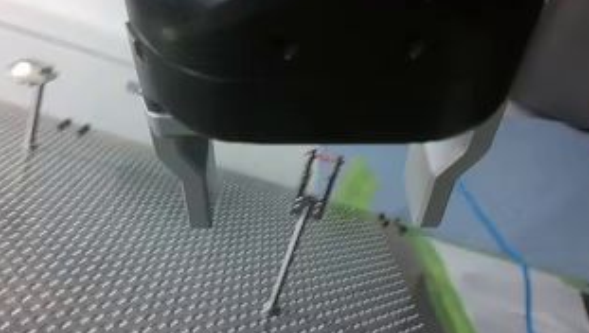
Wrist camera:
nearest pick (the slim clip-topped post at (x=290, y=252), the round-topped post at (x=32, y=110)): the slim clip-topped post
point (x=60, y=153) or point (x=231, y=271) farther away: point (x=60, y=153)
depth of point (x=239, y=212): 0.773 metres
